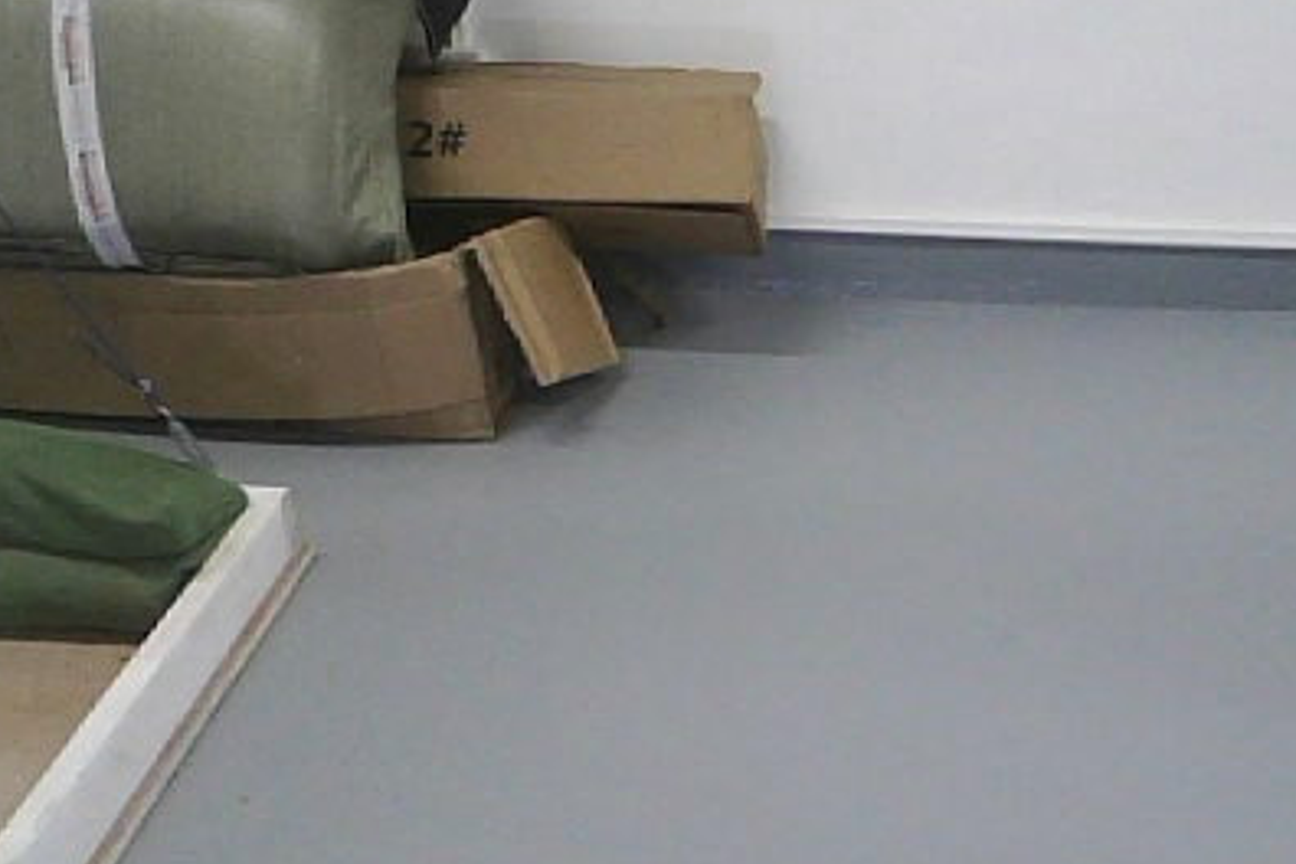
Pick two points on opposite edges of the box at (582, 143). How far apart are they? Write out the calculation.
Real span ≈ 25.5 cm
Edges: (580, 243), (584, 66)
Span in pixels = √((584 - 580)² + (243 - 66)²) = 177 px
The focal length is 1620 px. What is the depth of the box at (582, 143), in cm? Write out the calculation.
Depth = focal length × real span / span in pixels = 1620 × 25.5 / 177 = 233.4 cm
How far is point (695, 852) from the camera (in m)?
1.475
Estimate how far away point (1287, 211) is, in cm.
252.2
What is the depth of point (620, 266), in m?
2.582
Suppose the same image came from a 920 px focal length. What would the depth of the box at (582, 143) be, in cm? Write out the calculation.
Depth = focal length × real span / span in pixels = 920 × 25.5 / 177 = 132.5 cm
